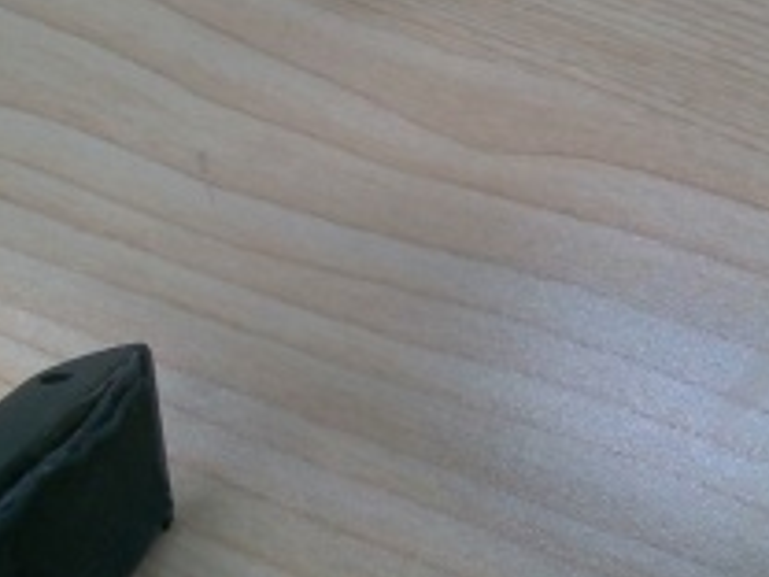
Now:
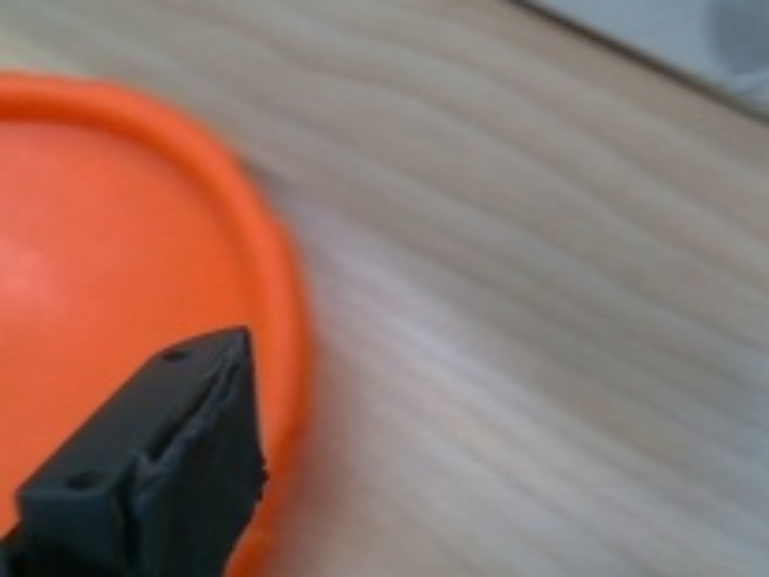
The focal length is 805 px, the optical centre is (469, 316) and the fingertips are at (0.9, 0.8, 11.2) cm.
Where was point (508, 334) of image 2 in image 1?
[28, 256]
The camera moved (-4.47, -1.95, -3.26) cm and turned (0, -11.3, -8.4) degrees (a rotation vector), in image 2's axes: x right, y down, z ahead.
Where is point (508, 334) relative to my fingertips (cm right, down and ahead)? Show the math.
Match in image 1: (28, 256)
Lens distortion: small
Corrected for the turn = (28, 256) rotated by (0, 11.3, 8.4) degrees = (228, 213)
Disparity in x = 228 − 508 = -280 px
Pixels from centre = 228 − 469 = -241 px
Depth = (focal length × move right − pixels from centre × move ahead) ÷ disparity = (805 × (-4.47) − (-241) × (-3.26)) ÷ (-280) = (-3598.35 − 785.66) ÷ (-280) = -4384.01 ÷ (-280) = 15.7 cm
Right of the camera = (x − centre x) × depth ÷ focal length = (508 − 469) × 15.7 ÷ 805 = 0.8 cm
Down from the camera = (y − centre y) × depth ÷ focal length = (334 − 316) × 15.7 ÷ 805 = 0.4 cm
Offset = (right, down, depth) − fingertips = (0.8, 0.4, 15.7) − (0.9, 0.8, 11.2) = (-0.1, -0.4, 4.5) cm
If I closed now, would that point be between the fingertips? no
